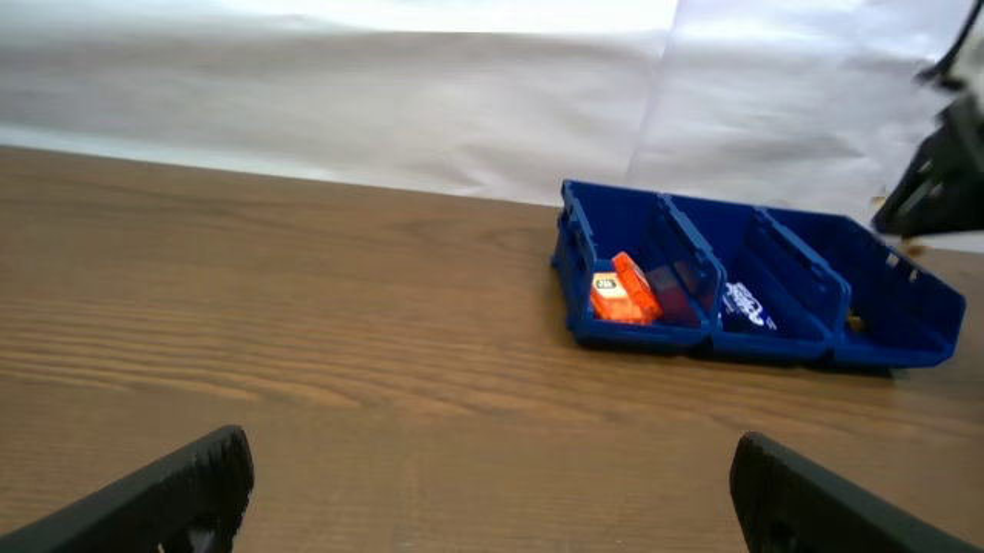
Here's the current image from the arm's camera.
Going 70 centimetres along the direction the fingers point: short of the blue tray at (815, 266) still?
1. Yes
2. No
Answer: 2
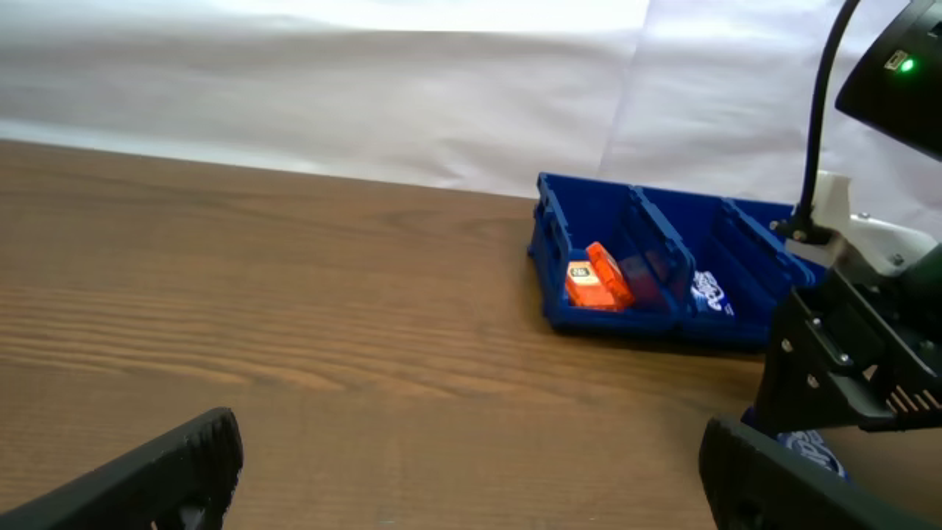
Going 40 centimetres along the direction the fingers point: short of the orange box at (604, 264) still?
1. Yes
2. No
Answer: 2
